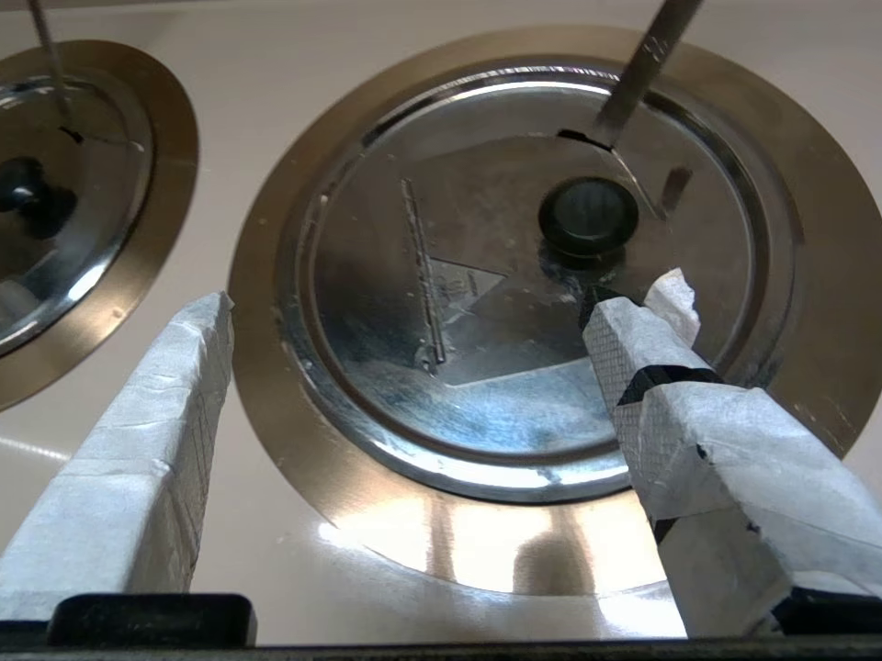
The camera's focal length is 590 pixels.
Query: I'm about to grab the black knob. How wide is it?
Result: 4.4 centimetres
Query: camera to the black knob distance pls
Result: 26.4 centimetres
